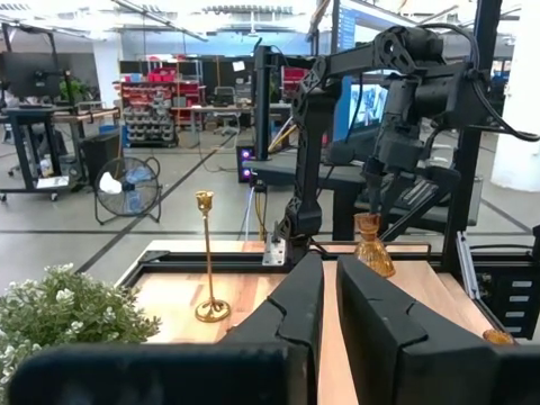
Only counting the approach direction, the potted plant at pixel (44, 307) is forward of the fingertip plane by 6 inches.
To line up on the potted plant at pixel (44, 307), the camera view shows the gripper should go down.
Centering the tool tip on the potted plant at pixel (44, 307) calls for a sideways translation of 9 inches left.
